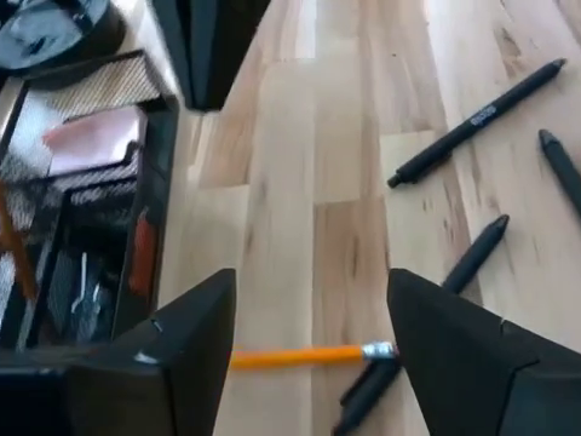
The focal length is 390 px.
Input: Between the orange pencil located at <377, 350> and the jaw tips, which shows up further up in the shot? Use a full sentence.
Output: In the shot, the jaw tips appear further up.
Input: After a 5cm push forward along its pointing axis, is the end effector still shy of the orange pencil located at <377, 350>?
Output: Yep.
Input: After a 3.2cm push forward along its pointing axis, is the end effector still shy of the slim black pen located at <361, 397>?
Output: Yep.
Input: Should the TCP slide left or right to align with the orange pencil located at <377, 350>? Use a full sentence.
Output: The side of the gripper that the orange pencil located at <377, 350> is on is the right.
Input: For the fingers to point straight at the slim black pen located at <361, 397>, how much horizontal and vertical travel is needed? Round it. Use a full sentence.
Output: The sideways and vertical offset from the gripper's axis to the slim black pen located at <361, 397> is 3cm to the right and 9cm down.
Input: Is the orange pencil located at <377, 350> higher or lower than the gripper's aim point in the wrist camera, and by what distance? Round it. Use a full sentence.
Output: Looking through the wrist camera, the vertical separation between the gripper's forward line and the orange pencil located at <377, 350> is 7cm down.
